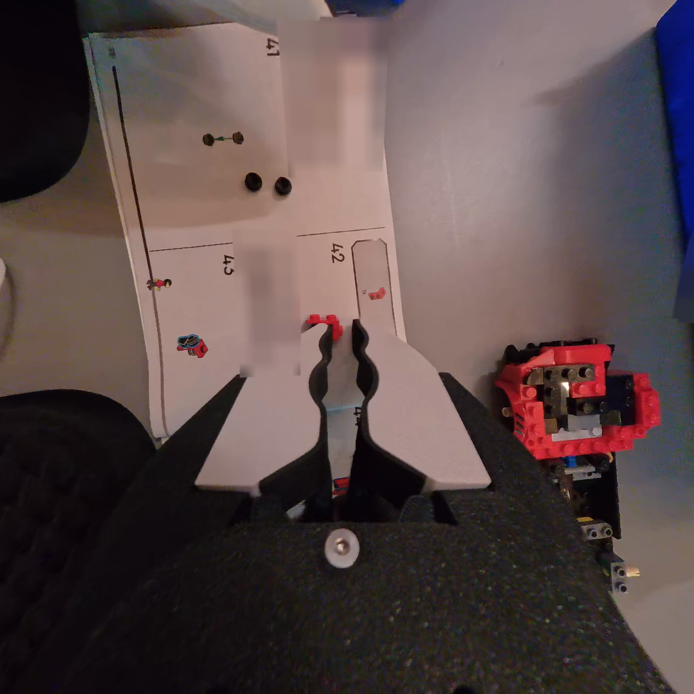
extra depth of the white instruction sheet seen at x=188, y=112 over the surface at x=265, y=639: 0.098 meters.
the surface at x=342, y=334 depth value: 0.147 meters.
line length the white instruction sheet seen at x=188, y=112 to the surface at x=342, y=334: 0.129 meters.
